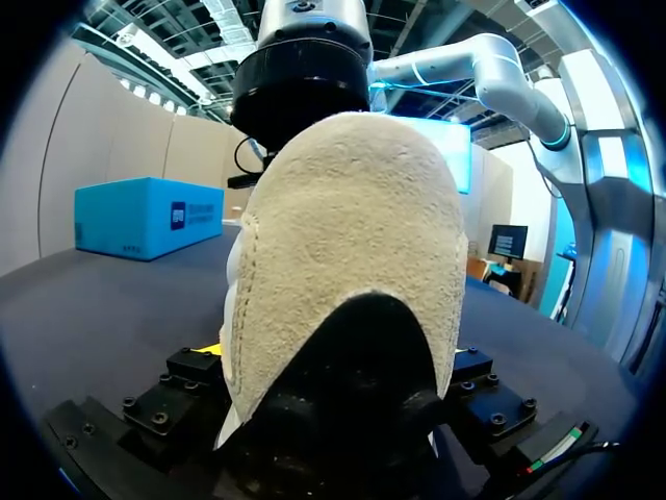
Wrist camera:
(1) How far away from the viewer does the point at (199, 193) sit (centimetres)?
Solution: 44.3 cm
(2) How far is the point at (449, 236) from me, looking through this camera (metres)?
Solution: 0.065 m
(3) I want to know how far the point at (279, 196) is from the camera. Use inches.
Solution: 2.5 in
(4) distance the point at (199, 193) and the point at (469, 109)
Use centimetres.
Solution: 504.2 cm
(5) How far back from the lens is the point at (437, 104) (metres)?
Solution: 3.650 m
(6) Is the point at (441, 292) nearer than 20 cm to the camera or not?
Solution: yes
